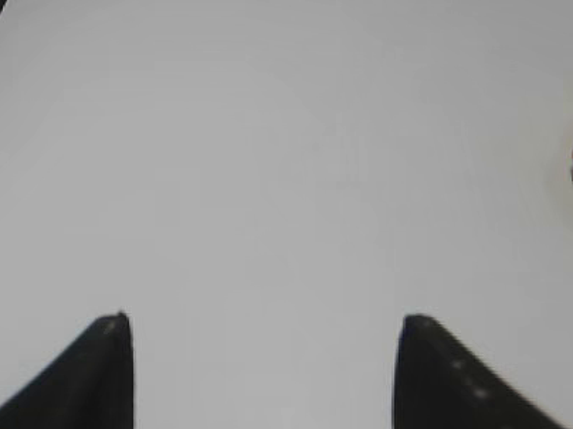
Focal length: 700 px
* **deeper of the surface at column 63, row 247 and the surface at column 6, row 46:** surface at column 6, row 46
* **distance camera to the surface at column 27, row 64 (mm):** 500
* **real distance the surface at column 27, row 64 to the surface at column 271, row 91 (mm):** 187
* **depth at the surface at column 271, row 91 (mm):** 458
